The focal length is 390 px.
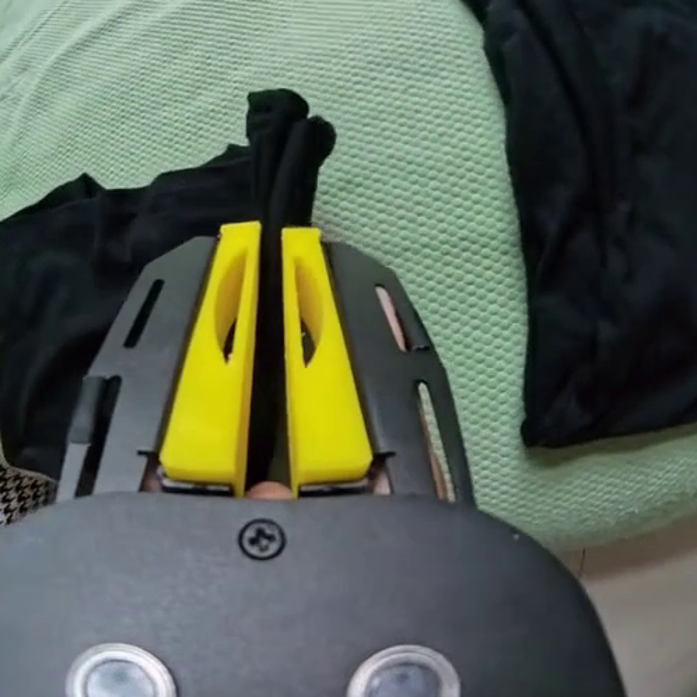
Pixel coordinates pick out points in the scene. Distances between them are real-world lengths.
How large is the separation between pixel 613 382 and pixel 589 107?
0.511 ft

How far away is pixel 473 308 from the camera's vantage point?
256mm

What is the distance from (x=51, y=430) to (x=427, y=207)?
0.425m

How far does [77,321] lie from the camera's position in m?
0.302

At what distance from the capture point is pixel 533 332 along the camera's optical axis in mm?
228

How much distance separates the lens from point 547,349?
22.1 centimetres

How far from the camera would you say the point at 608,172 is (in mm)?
186

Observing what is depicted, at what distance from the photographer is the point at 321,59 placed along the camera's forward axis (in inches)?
9.88

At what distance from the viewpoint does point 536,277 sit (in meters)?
0.223

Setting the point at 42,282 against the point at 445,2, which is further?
the point at 42,282

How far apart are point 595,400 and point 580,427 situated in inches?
0.71

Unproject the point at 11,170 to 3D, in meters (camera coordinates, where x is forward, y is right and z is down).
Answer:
(0.316, -0.400, -0.191)

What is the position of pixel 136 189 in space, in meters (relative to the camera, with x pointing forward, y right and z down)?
(0.282, -0.181, -0.130)

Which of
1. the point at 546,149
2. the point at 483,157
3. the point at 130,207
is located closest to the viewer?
the point at 546,149

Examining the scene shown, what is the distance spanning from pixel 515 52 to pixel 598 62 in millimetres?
53

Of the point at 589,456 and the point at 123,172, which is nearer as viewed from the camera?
the point at 589,456

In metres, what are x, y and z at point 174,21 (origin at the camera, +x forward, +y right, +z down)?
(0.266, -0.165, -0.316)

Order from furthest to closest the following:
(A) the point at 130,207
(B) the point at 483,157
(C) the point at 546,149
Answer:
(A) the point at 130,207 > (B) the point at 483,157 > (C) the point at 546,149

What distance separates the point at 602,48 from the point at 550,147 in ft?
0.255

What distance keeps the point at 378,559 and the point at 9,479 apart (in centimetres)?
99.7

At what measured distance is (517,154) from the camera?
0.683ft

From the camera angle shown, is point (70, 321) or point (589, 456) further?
point (70, 321)

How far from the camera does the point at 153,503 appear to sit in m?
0.053
